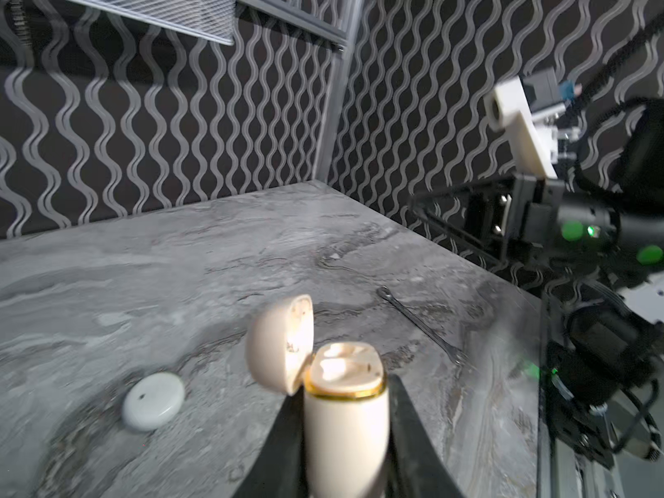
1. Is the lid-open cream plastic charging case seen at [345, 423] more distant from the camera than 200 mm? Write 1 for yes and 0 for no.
0
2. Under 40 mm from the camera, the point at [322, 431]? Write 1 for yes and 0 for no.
0
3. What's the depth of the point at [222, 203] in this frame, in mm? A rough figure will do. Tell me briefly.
The camera is 663 mm from the point at [222, 203].
